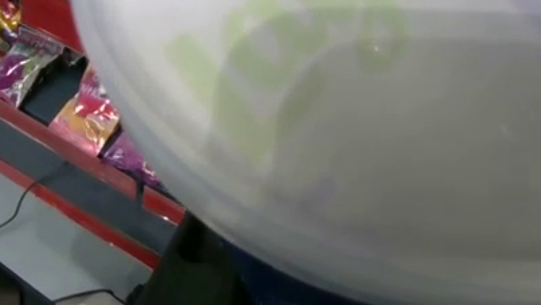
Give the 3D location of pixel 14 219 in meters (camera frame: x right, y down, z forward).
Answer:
(-0.675, 0.178, 1.202)

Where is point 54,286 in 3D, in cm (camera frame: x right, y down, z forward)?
(-53.9, 33.7, 113.5)

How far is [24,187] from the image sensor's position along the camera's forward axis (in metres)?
1.198

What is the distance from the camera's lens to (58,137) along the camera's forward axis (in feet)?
2.551

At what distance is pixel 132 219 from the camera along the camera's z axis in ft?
3.619

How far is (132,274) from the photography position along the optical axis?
3.713 feet

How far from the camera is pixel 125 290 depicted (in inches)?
44.24

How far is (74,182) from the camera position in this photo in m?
1.148

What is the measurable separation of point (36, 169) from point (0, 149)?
0.414 feet

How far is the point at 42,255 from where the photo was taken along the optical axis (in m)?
1.163

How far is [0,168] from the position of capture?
122.0cm

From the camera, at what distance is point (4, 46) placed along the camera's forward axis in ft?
2.794

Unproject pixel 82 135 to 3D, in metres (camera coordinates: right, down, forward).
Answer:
(-0.318, -0.029, 0.766)
